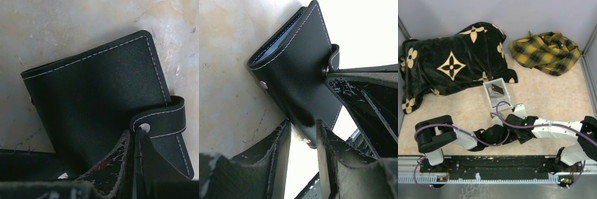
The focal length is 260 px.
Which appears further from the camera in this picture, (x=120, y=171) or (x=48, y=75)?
(x=48, y=75)

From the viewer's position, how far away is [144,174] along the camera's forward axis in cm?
8.2

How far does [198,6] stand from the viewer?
0.147 metres

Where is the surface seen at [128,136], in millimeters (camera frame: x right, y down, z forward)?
(15, 19, 132)

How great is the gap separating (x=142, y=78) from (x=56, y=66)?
1.92 inches

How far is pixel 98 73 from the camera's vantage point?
5.87 inches

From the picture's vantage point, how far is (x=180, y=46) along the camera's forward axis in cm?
15.4

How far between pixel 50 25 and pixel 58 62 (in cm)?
2.2

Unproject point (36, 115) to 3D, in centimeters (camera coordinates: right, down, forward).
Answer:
(-3.8, 1.0, 16.6)

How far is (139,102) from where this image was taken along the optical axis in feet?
0.501

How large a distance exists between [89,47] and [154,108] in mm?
53

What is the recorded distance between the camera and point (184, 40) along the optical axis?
0.502 ft

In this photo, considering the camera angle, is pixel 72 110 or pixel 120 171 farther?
pixel 72 110

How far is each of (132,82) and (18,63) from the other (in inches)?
2.62

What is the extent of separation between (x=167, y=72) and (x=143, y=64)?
22 mm

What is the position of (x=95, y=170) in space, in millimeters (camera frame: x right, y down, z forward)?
(-1, 24, 88)

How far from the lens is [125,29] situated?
5.94 inches

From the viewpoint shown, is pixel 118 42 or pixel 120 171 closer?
pixel 120 171

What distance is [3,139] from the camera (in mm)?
170

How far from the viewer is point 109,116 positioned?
6.12 inches

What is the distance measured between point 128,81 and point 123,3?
0.148 ft
